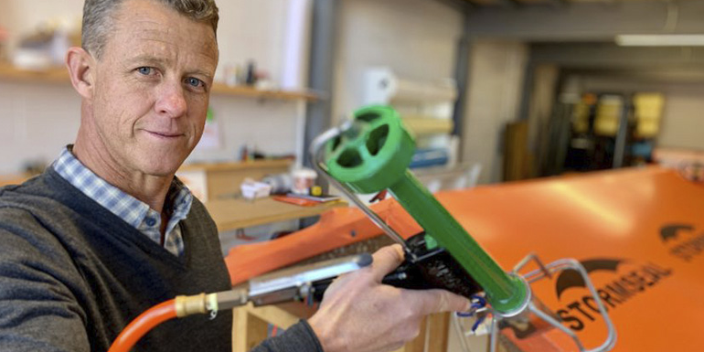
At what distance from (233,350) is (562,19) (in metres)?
5.18

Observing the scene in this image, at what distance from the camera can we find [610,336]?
782 millimetres

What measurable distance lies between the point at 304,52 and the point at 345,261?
2888 millimetres

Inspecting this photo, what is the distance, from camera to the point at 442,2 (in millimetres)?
5174

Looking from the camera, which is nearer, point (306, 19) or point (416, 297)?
point (416, 297)

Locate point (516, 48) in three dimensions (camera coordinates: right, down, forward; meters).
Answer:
(2.52, -1.95, 7.22)

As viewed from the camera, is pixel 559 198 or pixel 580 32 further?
pixel 580 32

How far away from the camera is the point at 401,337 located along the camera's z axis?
543 mm

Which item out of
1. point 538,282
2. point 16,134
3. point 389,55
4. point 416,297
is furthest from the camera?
point 389,55

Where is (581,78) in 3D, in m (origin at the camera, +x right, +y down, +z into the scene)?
(5.13, -2.19, 10.51)

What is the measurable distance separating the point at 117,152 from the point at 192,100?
119mm

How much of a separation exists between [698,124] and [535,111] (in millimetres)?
3519

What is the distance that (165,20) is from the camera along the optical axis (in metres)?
0.49

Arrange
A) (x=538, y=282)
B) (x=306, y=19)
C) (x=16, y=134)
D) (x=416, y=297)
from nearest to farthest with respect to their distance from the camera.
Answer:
(x=416, y=297) < (x=538, y=282) < (x=16, y=134) < (x=306, y=19)

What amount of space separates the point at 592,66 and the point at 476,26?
3.45 m

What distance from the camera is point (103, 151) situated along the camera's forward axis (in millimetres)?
577

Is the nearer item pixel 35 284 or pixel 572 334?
pixel 35 284

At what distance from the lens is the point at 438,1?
16.8 feet

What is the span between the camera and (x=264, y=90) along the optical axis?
111 inches

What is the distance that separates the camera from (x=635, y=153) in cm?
928

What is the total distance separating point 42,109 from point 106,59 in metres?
1.06

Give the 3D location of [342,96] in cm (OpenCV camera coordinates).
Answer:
(-8, -69, 407)

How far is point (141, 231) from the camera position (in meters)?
0.62
